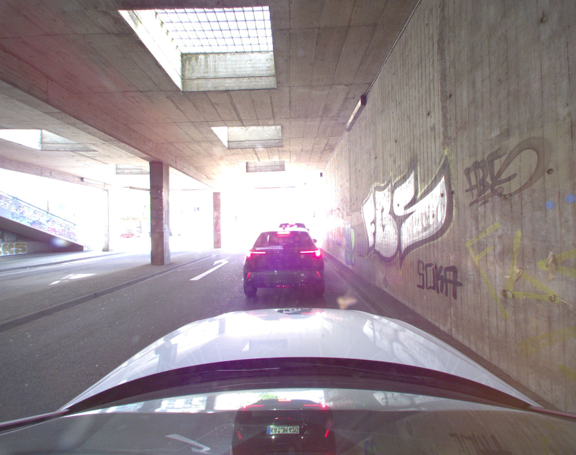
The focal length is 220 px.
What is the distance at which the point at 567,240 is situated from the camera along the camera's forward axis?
161 centimetres

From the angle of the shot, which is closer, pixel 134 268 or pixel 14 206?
pixel 134 268

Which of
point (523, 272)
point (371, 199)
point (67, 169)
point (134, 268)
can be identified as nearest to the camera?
point (523, 272)

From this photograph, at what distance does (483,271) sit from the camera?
2.30m

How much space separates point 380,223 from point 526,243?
3041mm

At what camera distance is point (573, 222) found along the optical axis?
1.57 metres

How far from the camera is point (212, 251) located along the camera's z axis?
1308cm

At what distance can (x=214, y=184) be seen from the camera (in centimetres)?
1439

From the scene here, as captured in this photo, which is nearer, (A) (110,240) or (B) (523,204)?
(B) (523,204)

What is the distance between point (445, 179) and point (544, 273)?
4.86ft

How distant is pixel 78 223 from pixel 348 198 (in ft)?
69.8

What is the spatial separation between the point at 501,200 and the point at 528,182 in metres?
0.27

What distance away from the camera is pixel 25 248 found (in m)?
13.6

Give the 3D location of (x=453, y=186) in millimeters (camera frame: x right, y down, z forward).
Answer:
(2021, -488, 2697)

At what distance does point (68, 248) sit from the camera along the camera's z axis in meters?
15.5

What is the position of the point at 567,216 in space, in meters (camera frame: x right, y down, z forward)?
(2.05, -0.07, 1.61)

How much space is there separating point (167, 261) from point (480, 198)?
9.71 m

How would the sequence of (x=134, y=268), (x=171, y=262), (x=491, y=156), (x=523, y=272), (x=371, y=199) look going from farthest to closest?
(x=171, y=262)
(x=134, y=268)
(x=371, y=199)
(x=491, y=156)
(x=523, y=272)

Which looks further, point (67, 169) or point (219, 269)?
point (67, 169)

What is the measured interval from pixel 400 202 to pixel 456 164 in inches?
55.1

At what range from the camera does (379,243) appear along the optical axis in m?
5.04

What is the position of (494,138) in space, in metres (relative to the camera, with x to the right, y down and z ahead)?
(2.03, -0.87, 2.16)

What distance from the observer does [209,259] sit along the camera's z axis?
10.5 meters
